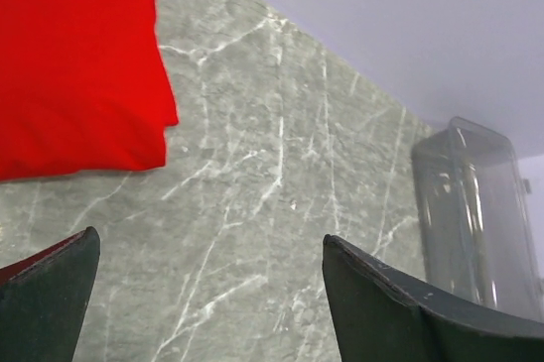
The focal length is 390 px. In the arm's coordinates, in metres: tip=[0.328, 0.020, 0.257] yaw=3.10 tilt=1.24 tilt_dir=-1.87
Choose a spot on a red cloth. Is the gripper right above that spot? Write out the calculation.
Red cloth: pixel (38, 76)
Spot straight below the gripper: (55, 273)
Gap right in the picture ≈ -0.043 m
Gap up in the picture ≈ 0.160 m
Picture right, in the arm's axes = (cos(yaw), sin(yaw)) = (cos(3.10), sin(3.10)) = (-0.999, 0.042)
Picture up, in the arm's axes = (-sin(yaw), cos(yaw)) = (-0.042, -0.999)
Move = gap right × picture right + gap up × picture up = -0.043 × (-0.999, 0.042) + 0.160 × (-0.042, -0.999) = (0.036, -0.162) m
Target = tip + move = (0.328, 0.020) + (0.036, -0.162) = (0.364, -0.142) m
Distance to move = √(0.036² + (-0.162)²) = 0.166 m
Lined up (within 0.02 m)? 0.166 ≥ 0.02, so no
